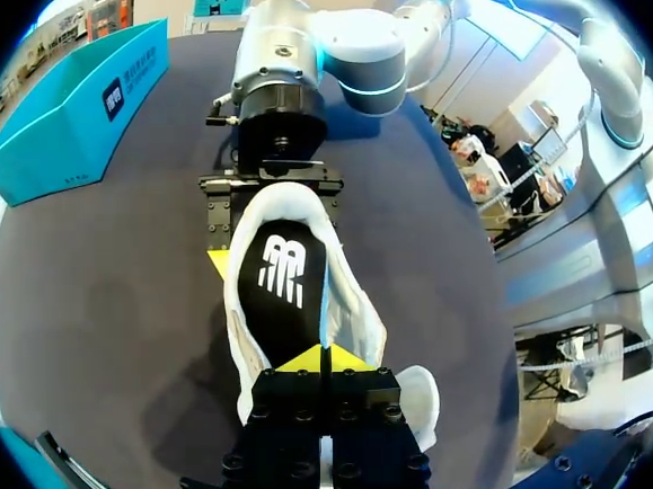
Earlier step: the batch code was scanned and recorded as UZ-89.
(1) What depth does the camera see the point at (x=231, y=67) at? (Unit: metres) Just the number.
Solution: 0.391
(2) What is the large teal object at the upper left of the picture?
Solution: An open box or bin
(3) Quick one: how much further out is the point at (x=387, y=213) than the black insole at pixel (x=283, y=273)? (Unit: metres) Just the number.
Solution: 0.177
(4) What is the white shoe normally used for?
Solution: It is worn on a foot to protect it while walking or running.
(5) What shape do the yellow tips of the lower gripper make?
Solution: The yellow tips look triangular.
(6) Determine the distance from the black insole at pixel (x=283, y=273) to the point at (x=258, y=411). (Unit: metres) Just the number.
Solution: 0.089
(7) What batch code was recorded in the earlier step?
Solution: UZ-89
